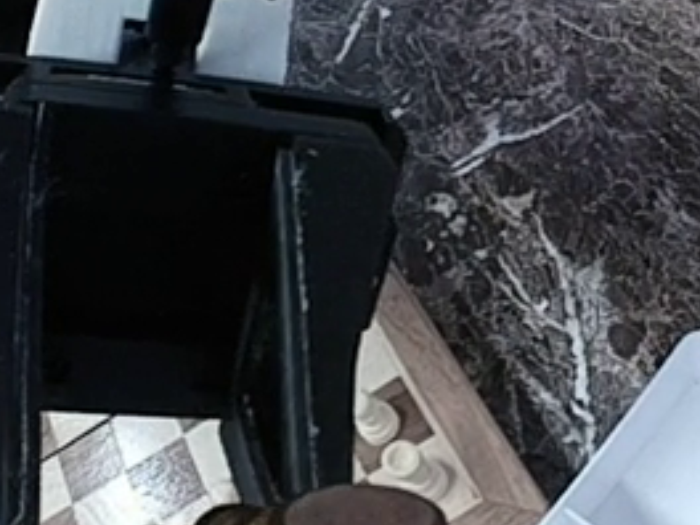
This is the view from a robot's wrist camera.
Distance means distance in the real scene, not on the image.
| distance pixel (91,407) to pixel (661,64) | 339 millimeters. |
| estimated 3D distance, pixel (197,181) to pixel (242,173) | 8 millimeters. |
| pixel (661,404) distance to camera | 317 millimeters. |
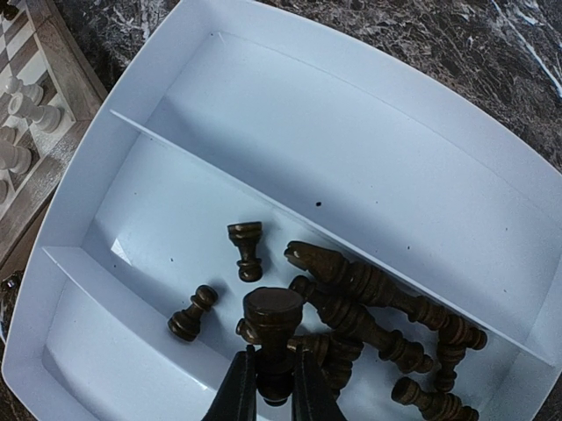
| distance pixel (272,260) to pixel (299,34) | 111 millimeters. |
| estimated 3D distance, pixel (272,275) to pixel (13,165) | 163 millimeters. |
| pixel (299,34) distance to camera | 129 millimeters. |
